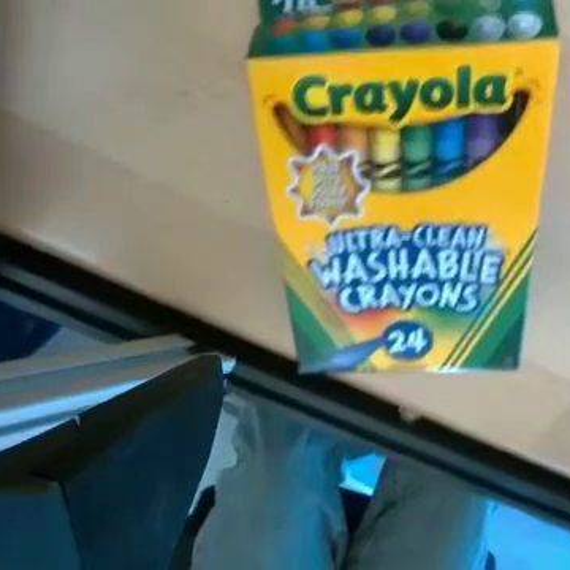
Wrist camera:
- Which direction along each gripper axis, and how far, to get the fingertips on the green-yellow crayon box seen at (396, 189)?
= 0.1cm right, then 3.4cm up, then 3.9cm forward.
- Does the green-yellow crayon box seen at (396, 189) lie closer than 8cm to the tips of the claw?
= Yes.
